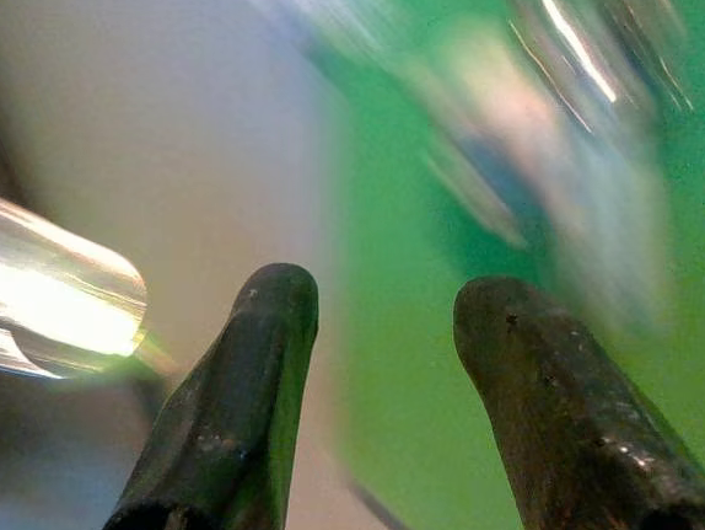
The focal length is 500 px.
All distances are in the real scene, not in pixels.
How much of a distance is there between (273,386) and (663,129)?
0.351 ft

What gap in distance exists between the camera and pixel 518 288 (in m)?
0.086

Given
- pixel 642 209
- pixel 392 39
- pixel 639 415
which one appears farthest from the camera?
pixel 392 39

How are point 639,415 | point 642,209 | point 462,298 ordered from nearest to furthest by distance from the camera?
point 639,415, point 462,298, point 642,209

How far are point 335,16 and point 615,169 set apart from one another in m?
0.108

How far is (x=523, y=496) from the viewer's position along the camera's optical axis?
0.255 feet

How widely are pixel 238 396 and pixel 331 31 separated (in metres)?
0.153

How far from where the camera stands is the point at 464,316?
0.097 meters

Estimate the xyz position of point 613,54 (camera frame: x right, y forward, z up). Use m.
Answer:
(0.058, 0.110, 0.047)

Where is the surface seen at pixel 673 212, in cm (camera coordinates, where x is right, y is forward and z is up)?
(7.8, 12.0, 1.3)

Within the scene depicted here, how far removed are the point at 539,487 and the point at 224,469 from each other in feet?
0.146

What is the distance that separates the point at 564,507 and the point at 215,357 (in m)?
0.050

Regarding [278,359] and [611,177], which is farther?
[611,177]

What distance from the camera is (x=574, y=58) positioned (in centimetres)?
11.6

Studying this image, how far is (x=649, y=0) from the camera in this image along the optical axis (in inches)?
4.12

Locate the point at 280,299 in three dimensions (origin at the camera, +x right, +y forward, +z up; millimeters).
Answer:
(-12, 83, -6)

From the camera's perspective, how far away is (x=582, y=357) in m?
0.067

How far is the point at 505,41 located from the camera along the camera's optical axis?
127 mm

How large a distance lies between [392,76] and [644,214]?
87mm

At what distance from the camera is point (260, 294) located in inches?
3.32

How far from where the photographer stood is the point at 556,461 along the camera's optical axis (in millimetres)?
66

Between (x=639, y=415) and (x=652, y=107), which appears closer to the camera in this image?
(x=639, y=415)
